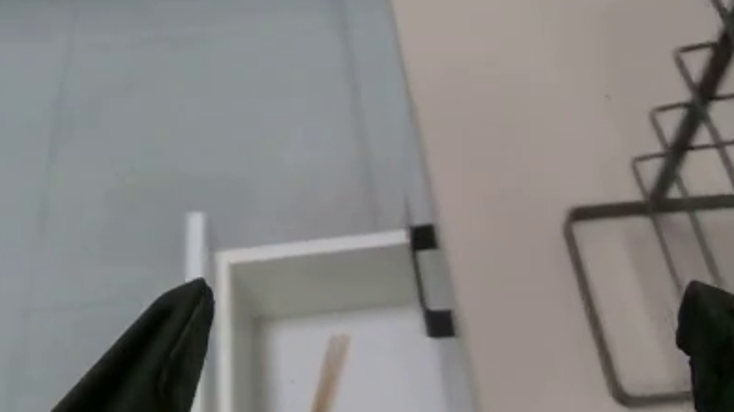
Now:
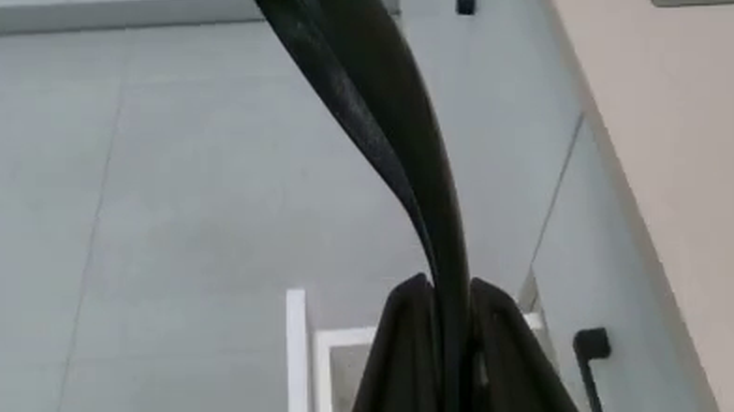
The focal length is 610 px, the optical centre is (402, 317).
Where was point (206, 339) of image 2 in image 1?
[153, 285]
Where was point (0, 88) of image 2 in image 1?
out of view
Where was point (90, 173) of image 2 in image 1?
[40, 132]
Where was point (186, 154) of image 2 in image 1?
[132, 112]
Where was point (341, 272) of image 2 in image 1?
[280, 220]
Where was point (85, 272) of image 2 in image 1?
[37, 226]
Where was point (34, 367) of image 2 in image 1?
out of view
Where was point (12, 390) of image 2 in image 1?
out of view
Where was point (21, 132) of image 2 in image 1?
out of view
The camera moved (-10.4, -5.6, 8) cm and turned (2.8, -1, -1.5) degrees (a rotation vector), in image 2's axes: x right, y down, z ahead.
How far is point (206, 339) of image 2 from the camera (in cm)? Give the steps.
Same point in image 1: (153, 285)
Lens distortion: small
Corrected for the turn = (153, 285) rotated by (-2.8, 1, 1.5) degrees = (166, 309)
Parallax in x = 166 - 206 = -40 px
Pixels from centre = 166 - 402 = -236 px
Depth = (focal length · move right - pixels from centre · move ahead) / parallax = (610 · (-10.4) - (-236) · 8) / (-40) = (-6344 - (-1888)) / (-40) = -4456 / (-40) = 111.4 cm
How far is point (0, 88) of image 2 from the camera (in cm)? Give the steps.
Same point in image 1: out of view, so can't triangulate
Depth ≈ 145.2 cm
